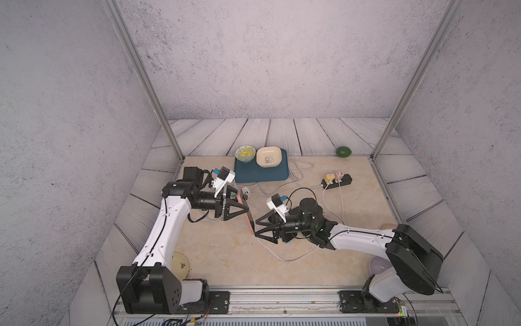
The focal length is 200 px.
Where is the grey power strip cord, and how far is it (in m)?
(311, 165), 1.187 m
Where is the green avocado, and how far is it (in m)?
(342, 151), 1.210 m
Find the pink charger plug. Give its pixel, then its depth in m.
(340, 175), 1.049 m
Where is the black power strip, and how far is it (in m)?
(346, 179), 1.090 m
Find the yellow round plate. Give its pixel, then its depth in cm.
(179, 265), 82.7 cm
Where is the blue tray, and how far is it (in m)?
(251, 171), 1.141 m
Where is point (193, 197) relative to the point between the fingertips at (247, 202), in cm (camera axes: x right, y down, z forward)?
-13.9, -2.9, -10.5
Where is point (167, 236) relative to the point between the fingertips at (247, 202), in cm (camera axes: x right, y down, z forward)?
-15.5, 4.1, -21.6
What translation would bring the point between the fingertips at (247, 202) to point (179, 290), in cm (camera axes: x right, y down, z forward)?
-13.2, 16.3, -21.0
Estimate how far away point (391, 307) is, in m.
0.73
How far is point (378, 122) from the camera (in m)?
1.09
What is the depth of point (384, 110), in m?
1.04
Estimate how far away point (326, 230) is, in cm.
63.6
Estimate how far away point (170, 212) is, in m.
0.49
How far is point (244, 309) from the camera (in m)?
0.73
